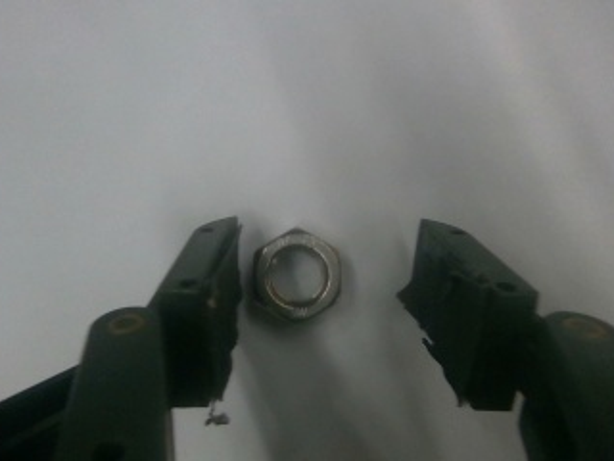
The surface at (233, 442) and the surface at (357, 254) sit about 5.9 cm from each other.
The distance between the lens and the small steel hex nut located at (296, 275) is 11.3 cm.
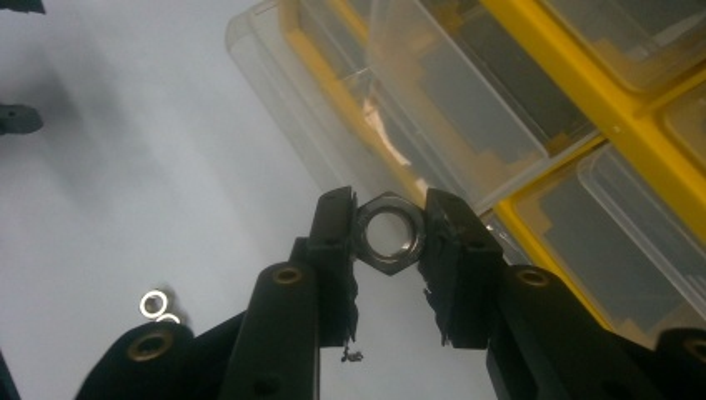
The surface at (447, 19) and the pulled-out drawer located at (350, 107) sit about 11.3 cm from each other.
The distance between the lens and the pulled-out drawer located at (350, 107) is 33.1 cm.
